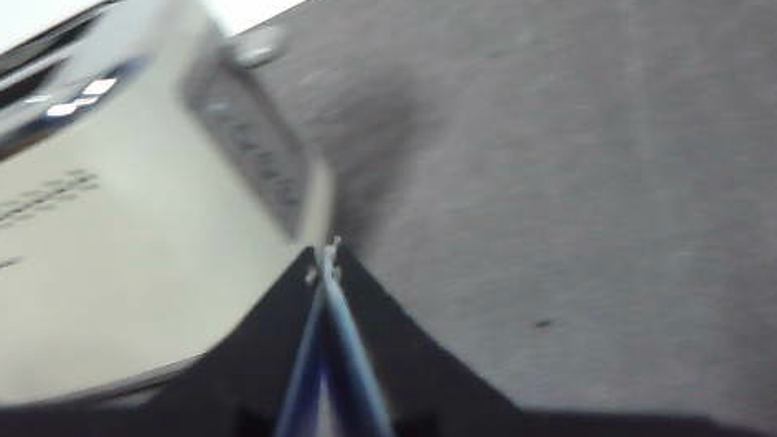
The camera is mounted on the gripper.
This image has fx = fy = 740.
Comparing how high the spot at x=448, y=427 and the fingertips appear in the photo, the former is lower.
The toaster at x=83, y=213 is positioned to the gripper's left.
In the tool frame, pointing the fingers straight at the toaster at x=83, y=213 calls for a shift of 11.5 centimetres to the left and 9.7 centimetres down.
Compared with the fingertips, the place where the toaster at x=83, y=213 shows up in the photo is higher.
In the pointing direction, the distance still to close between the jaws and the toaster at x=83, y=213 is 21.1 centimetres.
